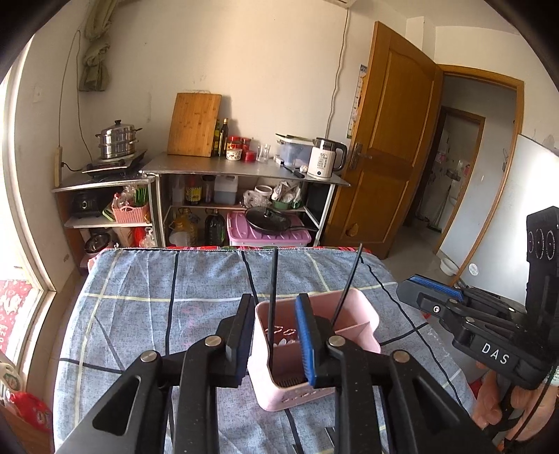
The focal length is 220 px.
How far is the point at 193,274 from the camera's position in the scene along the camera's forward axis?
430 millimetres

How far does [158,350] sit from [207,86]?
58.46 inches

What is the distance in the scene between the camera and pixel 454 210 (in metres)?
2.038

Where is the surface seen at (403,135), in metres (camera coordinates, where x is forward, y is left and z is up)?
(1.226, -0.928, 0.799)

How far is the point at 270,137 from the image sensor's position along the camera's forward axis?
1.400 meters

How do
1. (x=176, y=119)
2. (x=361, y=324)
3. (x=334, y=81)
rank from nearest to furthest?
(x=361, y=324) < (x=176, y=119) < (x=334, y=81)

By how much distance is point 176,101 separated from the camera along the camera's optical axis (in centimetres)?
106.1

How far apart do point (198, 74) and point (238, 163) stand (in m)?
0.715

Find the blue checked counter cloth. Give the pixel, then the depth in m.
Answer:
(157,279), 0.396 m

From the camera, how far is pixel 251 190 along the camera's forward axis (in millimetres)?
1487

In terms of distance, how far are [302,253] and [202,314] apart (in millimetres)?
306

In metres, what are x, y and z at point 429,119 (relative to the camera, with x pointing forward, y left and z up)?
(1.165, -1.209, 0.997)

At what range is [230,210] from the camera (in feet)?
4.822

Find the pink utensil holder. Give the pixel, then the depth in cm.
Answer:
[353, 307], 27.7 cm

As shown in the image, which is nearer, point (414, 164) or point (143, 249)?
point (143, 249)

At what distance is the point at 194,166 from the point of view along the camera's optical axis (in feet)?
3.493

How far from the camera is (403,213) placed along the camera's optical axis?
1666 mm

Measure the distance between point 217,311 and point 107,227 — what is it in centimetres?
130.5

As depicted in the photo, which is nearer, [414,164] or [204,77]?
[204,77]
